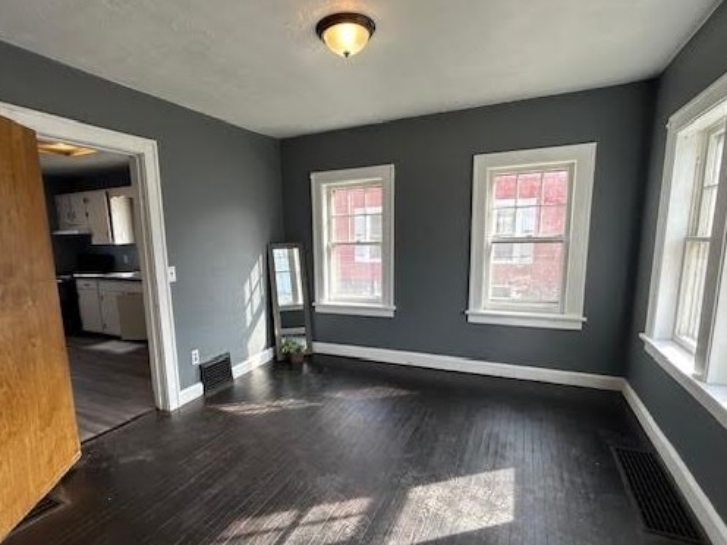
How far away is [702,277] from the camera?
254cm

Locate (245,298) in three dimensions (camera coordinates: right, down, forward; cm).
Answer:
(-126, 29, 412)

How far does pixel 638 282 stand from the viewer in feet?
11.0

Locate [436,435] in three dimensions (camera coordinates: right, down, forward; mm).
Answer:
(505, 1165, 2746)

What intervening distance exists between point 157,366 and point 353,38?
276cm

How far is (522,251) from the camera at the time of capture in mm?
3782

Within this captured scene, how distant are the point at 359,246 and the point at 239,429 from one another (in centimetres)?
235

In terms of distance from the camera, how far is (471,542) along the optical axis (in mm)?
1760

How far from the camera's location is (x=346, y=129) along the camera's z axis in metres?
4.34

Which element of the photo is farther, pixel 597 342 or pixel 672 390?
pixel 597 342

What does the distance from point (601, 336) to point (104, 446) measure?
4051mm

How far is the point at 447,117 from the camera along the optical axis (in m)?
3.93

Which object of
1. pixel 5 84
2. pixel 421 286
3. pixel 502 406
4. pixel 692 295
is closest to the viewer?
pixel 5 84

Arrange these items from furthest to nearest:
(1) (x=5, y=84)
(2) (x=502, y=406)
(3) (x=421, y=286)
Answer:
1. (3) (x=421, y=286)
2. (2) (x=502, y=406)
3. (1) (x=5, y=84)

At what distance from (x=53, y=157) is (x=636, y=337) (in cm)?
632

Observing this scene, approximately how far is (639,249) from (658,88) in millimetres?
1197

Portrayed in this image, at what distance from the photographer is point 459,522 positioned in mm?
1888

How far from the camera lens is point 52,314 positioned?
2234 mm

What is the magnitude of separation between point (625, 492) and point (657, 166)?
90.0 inches

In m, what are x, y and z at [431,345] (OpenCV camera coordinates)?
(0.70, 0.78, 4.16)

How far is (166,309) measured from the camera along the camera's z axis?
3.13m

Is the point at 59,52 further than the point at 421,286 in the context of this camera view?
No

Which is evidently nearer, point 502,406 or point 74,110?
point 74,110
